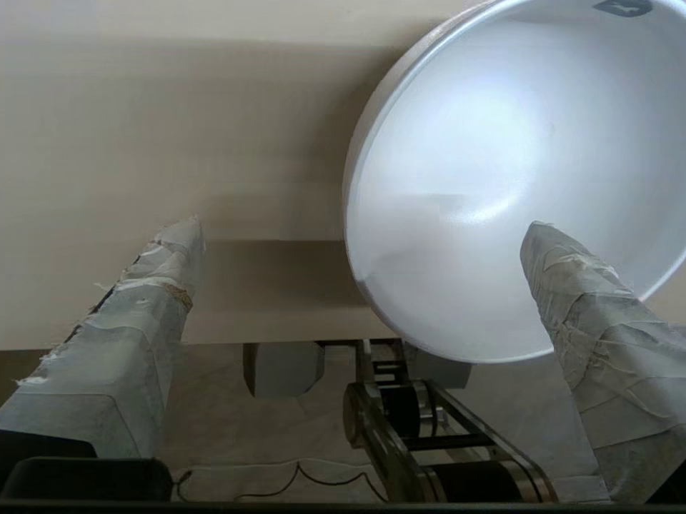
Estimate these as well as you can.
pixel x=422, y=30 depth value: 17.5 cm
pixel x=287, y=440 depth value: 159.3 cm
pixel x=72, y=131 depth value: 16.7 cm
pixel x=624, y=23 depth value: 13.3 cm
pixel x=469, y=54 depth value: 15.5 cm
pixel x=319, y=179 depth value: 19.5 cm
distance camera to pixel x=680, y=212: 15.0 cm
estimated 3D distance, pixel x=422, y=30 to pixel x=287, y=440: 160.5 cm
